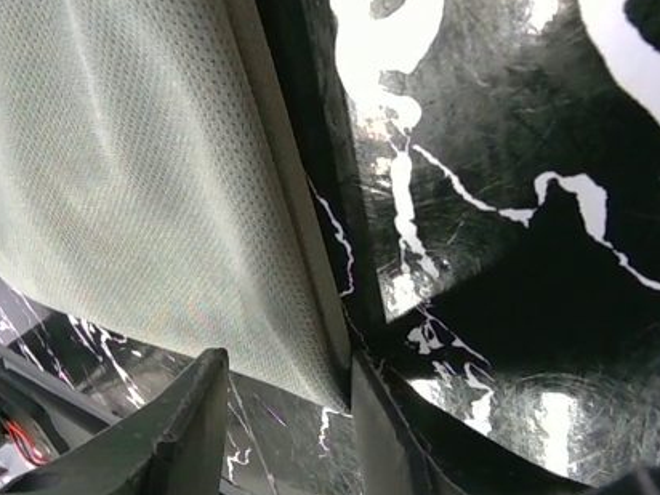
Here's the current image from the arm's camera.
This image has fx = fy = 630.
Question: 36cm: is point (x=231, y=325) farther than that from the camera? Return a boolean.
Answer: False

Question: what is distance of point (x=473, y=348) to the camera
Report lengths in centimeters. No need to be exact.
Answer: Roughly 12cm from the viewpoint.

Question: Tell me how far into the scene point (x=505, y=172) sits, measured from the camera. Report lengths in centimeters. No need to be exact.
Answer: Estimated at 10cm.

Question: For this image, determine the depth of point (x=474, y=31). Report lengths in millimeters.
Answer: Depth: 89mm.

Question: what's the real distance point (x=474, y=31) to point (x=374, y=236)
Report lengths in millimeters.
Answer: That's roughly 45mm.

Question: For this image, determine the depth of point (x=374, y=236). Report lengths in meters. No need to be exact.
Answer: About 0.12m from the camera.

